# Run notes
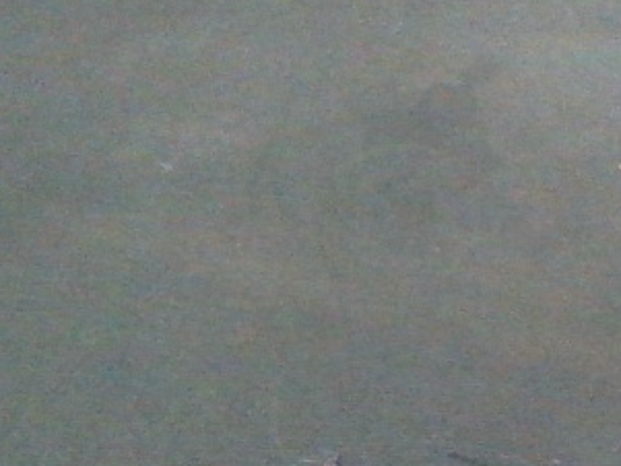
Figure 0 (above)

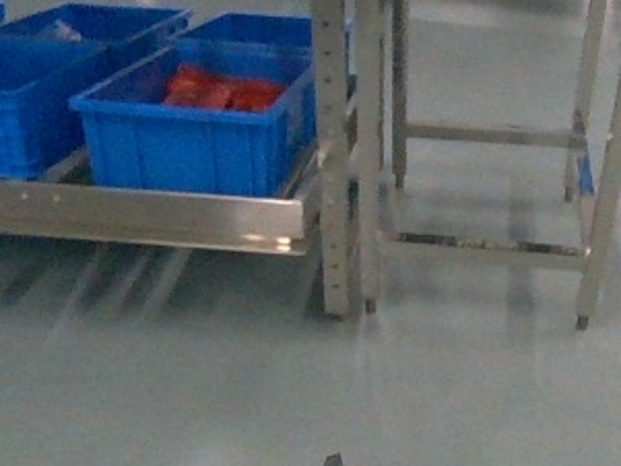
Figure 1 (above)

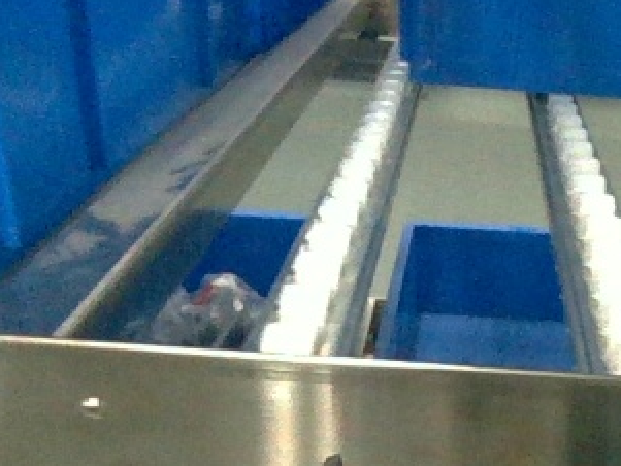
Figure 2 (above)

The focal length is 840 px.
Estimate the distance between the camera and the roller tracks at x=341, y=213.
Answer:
48.0cm.
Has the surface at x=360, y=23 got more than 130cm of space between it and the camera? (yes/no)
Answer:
No
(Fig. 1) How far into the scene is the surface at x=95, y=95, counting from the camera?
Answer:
Close to 159.8cm.
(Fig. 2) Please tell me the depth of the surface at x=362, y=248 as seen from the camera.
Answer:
Estimated at 46.4cm.
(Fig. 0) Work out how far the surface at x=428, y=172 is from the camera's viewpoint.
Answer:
Its depth is about 52.5cm.
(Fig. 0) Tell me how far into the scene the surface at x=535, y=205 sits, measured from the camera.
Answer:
48.7cm from the camera.
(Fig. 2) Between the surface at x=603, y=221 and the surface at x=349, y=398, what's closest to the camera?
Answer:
Pretty sure it's the surface at x=349, y=398.
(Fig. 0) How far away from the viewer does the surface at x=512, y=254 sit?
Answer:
45.3cm or so.
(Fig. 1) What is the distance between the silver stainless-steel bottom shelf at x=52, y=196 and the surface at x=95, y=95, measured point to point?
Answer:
roughly 19.5cm
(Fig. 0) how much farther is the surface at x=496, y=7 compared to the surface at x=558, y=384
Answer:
It's 33.7cm farther away.
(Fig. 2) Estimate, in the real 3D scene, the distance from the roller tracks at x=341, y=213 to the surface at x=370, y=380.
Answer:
The distance is about 21.4cm.
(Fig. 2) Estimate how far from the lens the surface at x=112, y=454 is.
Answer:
The depth is 30.8cm.
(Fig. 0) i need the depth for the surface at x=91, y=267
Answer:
The surface at x=91, y=267 sits about 47.9cm away.
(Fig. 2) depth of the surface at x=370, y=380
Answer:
The depth is 27.5cm.
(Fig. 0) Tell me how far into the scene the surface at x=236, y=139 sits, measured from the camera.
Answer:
That's 57.4cm.
